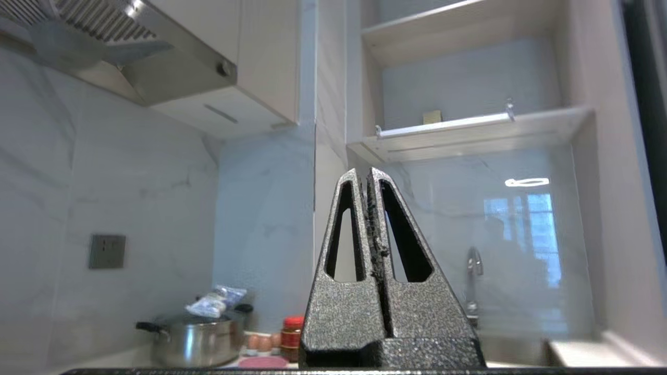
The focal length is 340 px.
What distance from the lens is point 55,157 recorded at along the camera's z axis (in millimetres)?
816

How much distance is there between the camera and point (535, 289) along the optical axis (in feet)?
4.42

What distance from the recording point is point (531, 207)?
4.558ft

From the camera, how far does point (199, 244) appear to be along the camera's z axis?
1229 mm

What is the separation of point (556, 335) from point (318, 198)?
3.392ft

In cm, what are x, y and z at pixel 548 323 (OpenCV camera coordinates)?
(86.2, 51.2, 131.4)

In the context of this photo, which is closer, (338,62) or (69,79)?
(69,79)

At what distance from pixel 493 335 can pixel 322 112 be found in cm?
104.8

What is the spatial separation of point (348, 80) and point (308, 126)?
1.302 feet

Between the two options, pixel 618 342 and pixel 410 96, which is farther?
pixel 410 96

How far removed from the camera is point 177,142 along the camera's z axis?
115.3 cm

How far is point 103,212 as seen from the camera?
915mm

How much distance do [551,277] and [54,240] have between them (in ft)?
5.40

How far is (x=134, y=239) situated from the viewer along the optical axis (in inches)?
39.14

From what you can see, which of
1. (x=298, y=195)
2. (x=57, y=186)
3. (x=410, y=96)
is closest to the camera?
(x=57, y=186)

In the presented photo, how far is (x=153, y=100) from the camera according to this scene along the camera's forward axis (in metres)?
0.99

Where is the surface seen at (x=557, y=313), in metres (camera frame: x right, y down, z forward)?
(0.892, 0.468, 1.305)

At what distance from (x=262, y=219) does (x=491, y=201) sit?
977 millimetres

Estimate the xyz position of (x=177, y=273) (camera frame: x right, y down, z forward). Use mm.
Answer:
(-516, 267, 1135)

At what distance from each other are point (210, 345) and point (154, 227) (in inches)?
15.89

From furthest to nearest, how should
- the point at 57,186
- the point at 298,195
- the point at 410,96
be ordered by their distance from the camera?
the point at 410,96 → the point at 298,195 → the point at 57,186

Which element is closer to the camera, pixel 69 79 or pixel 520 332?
pixel 69 79

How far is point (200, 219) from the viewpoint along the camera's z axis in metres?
1.23
